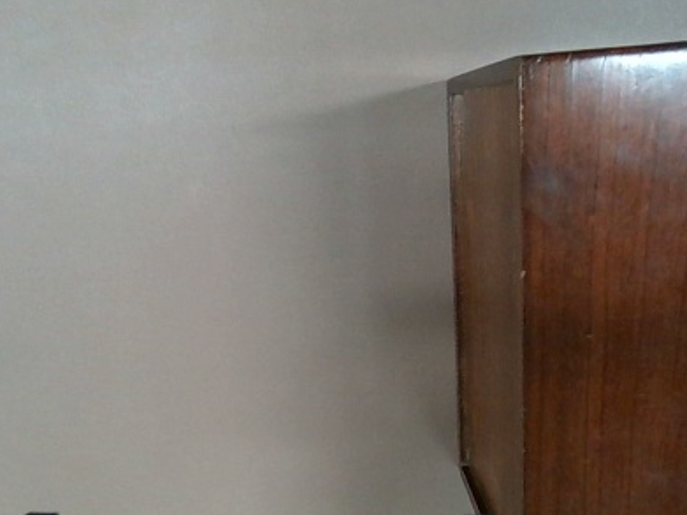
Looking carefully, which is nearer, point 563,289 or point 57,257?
point 563,289

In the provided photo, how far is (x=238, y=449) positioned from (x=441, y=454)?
0.188 metres

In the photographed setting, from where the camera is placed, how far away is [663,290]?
38.0 cm

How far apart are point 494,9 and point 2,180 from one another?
42.9cm

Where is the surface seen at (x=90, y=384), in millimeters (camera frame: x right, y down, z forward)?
(-231, 115, 604)

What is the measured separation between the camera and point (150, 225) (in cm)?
57.8

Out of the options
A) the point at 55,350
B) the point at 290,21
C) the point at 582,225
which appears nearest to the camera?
the point at 582,225

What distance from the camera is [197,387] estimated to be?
0.607 m

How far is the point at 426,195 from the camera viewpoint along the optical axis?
0.580m

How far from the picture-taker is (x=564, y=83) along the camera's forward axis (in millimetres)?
359

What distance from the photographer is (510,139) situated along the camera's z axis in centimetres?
38.6

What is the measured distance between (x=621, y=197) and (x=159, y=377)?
1.363ft

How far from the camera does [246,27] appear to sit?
1.808ft

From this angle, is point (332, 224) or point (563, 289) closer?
point (563, 289)

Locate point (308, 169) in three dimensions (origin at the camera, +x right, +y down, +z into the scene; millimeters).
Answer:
(-30, -73, 573)

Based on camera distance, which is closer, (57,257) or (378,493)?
(57,257)

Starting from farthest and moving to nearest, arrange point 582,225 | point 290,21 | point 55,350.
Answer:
point 55,350, point 290,21, point 582,225

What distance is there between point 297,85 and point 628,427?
0.353 metres

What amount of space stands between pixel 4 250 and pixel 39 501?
0.245 meters

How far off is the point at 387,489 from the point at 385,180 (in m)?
0.287

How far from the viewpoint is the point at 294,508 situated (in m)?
0.632

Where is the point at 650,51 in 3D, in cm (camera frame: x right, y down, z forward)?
(15.6, -10.4, 36.0)

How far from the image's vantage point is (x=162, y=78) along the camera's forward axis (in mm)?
556
